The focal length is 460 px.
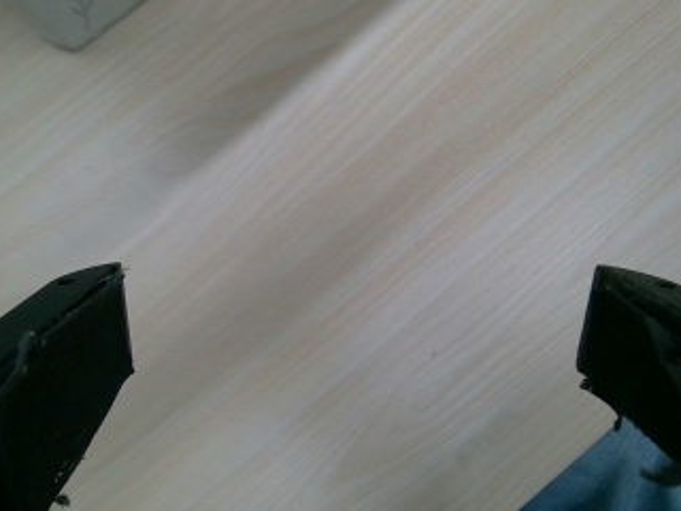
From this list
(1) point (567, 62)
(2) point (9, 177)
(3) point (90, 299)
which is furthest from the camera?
(1) point (567, 62)

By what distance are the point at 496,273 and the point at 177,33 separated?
0.682ft

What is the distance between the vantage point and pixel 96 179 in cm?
23.0

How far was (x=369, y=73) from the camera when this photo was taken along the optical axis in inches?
9.55

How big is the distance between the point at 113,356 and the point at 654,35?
301mm

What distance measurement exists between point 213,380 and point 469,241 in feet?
0.482

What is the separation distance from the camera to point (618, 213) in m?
0.247

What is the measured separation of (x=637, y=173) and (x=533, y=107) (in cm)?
6.4

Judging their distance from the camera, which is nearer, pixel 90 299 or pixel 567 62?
pixel 90 299

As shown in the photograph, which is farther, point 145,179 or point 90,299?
point 145,179

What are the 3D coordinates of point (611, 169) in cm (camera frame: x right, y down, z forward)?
(14.0, -4.5, 24.8)

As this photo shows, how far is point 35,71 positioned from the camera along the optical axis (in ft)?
0.757

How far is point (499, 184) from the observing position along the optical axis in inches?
9.60

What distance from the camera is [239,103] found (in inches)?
9.33

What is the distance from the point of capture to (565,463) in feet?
0.777

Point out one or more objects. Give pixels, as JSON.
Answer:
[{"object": "fabric bin", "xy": [77, 18]}]

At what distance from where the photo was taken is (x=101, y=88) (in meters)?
0.233

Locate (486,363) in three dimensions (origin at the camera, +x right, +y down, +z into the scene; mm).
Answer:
(73, 54, 238)
